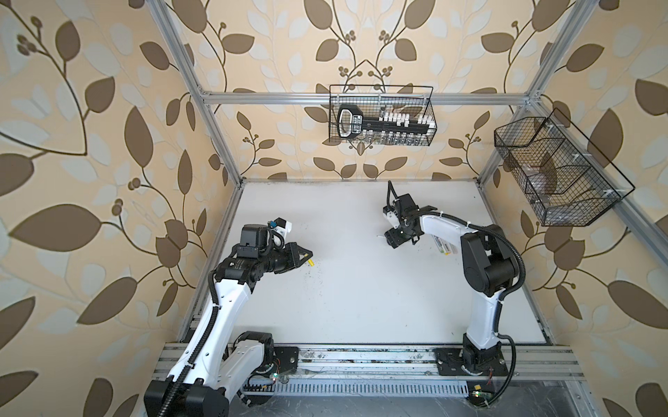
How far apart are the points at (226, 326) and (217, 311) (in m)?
0.031
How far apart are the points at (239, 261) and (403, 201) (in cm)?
51.8
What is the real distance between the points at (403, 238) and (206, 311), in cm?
63.7
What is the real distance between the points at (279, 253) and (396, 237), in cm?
42.8
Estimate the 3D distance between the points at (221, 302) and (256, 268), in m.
0.094
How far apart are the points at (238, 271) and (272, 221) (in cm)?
21.2
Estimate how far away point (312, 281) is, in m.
0.919
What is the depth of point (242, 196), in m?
1.203
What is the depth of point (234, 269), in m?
0.536
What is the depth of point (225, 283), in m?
0.514
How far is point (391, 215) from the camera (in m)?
0.947
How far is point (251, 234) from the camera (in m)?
0.593
